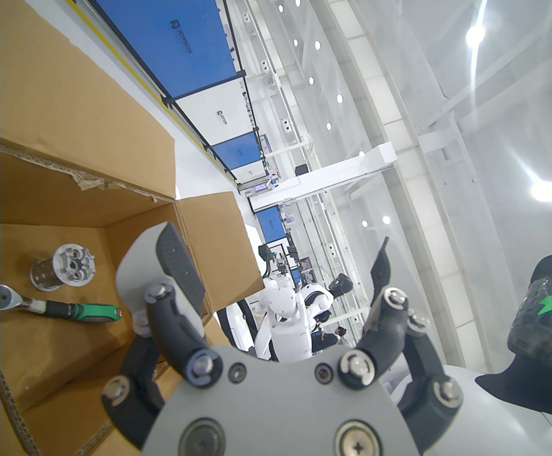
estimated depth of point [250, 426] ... 0.05 m.
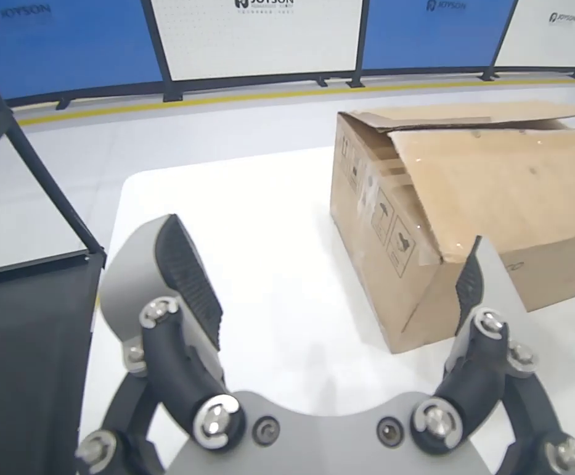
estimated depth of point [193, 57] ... 2.08 m.
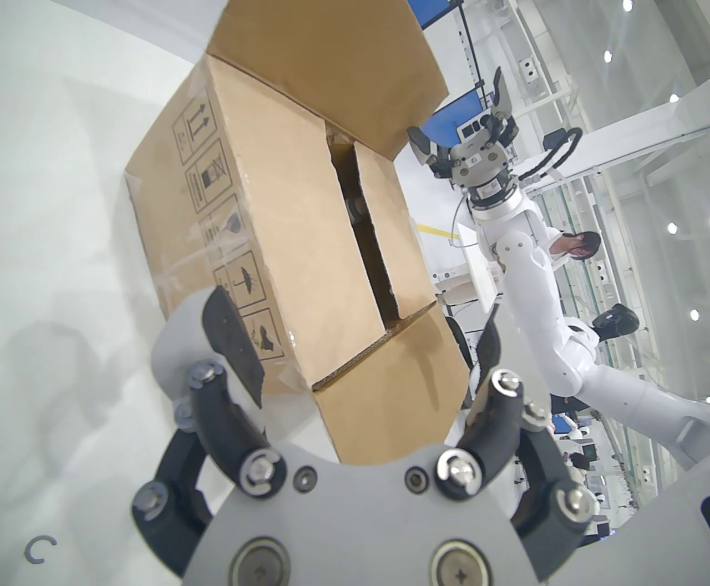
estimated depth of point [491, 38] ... 4.55 m.
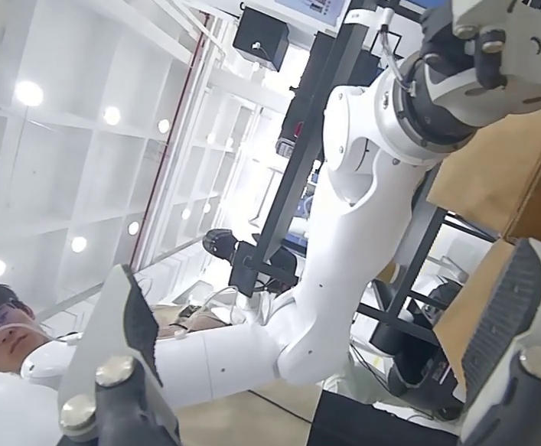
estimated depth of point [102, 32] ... 4.20 m.
